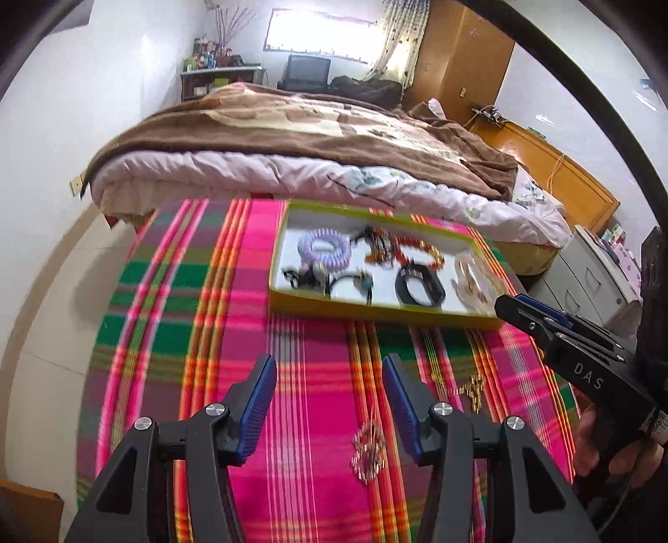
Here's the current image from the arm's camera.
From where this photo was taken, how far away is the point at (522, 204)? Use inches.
About 34.5 inches.
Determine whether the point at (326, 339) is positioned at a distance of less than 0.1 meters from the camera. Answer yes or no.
No
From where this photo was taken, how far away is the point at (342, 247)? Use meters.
About 0.295 meters from the camera.
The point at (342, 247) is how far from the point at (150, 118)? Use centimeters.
82.2 centimeters
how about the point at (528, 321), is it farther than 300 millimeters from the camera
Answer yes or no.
No
